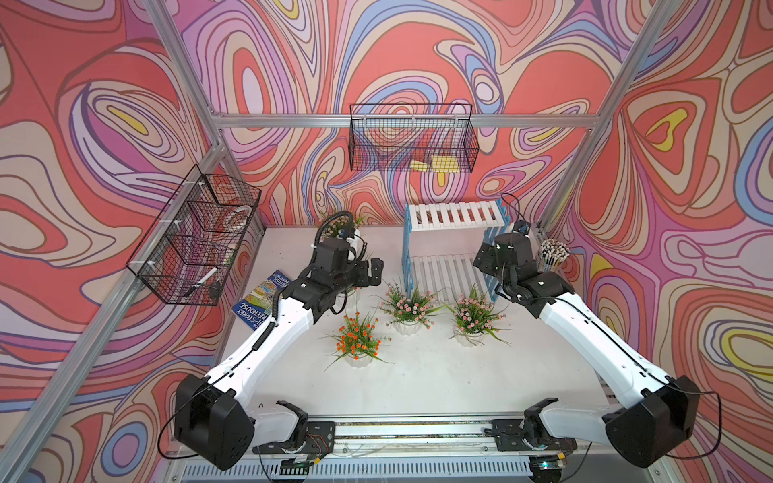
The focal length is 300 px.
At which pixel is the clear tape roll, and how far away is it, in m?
(237, 216), 0.891 m
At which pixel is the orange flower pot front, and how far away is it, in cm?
(355, 344), 74.9 cm
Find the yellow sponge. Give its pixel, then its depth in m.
(439, 165), 0.850 m
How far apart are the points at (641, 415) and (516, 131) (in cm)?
86.0
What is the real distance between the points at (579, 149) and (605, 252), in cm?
36.0
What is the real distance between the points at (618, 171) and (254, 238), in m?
1.29
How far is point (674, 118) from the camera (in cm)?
69.7
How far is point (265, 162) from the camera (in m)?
1.04
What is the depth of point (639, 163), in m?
0.79
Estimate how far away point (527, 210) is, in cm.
123.7
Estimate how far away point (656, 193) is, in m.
0.73
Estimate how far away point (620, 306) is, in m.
0.86
